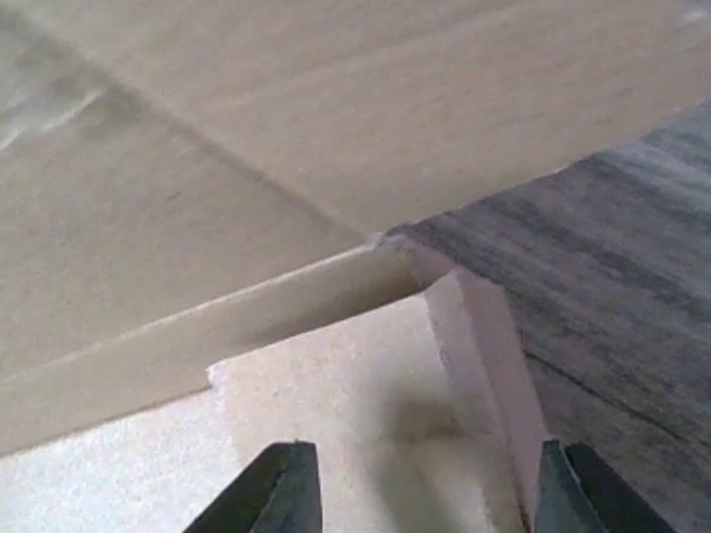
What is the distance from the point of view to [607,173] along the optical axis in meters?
0.142

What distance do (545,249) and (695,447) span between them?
44 mm

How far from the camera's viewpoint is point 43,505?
0.189 m

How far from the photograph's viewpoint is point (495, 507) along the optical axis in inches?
4.56

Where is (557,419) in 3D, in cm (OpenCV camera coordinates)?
(3.8, 2.8, 14.5)

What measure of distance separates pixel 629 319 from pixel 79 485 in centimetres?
12.7

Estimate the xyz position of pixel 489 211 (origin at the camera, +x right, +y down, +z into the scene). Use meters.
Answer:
(0.026, -0.011, 0.151)

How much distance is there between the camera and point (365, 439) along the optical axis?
125 mm

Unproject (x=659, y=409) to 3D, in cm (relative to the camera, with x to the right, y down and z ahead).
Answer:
(5.4, 2.6, 13.8)

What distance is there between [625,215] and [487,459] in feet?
0.176

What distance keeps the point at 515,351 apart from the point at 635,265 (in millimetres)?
27

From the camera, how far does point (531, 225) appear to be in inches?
5.80

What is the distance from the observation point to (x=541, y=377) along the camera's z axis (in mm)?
146

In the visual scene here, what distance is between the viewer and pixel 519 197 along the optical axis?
148mm

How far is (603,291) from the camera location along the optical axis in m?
0.142

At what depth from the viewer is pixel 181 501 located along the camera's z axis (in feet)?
0.569
